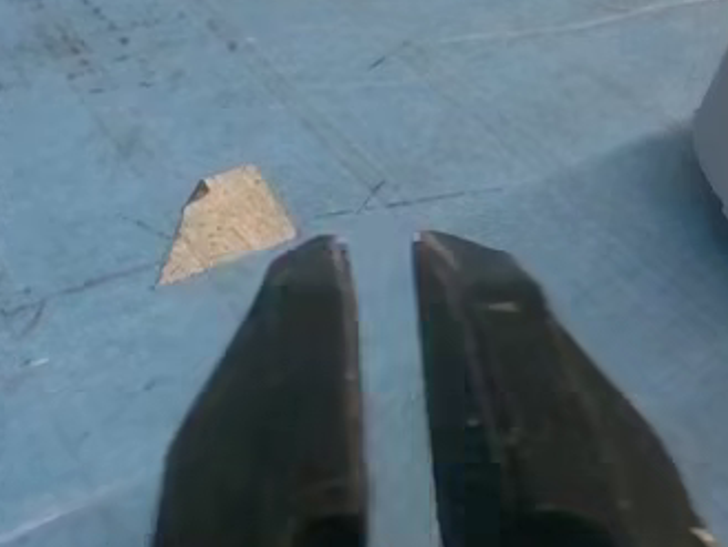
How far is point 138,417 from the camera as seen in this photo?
135mm

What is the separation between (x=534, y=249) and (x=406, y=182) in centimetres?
3.0

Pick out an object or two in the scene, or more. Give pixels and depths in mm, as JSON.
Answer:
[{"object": "tan scrap", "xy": [229, 224], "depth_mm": 169}]

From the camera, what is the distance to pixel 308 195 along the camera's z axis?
0.587 ft

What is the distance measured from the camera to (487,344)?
76mm

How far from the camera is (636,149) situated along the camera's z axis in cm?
20.6

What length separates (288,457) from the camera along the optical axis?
0.064 metres

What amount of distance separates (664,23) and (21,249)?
0.191 metres

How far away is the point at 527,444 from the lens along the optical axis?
0.221 ft

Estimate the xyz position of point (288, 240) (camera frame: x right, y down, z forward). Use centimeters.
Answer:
(-1.5, -0.6, 16.9)

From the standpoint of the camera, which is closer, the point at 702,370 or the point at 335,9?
the point at 702,370

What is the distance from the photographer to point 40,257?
6.16 inches

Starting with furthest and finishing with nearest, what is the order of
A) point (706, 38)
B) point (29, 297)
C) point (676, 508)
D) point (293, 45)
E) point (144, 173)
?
point (706, 38), point (293, 45), point (144, 173), point (29, 297), point (676, 508)

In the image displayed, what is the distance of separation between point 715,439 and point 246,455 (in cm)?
10.7

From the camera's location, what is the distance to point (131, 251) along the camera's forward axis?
0.160 metres

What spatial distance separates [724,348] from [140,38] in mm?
150

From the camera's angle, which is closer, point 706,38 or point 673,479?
point 673,479

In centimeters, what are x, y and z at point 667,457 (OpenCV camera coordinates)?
(2.3, 1.4, 6.9)
